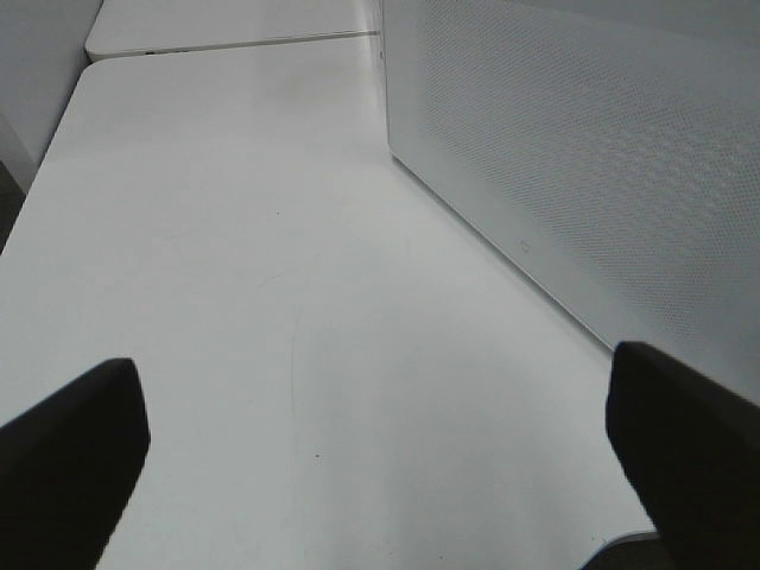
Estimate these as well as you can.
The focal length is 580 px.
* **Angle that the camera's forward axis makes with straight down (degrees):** 37
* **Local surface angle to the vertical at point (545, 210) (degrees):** 1
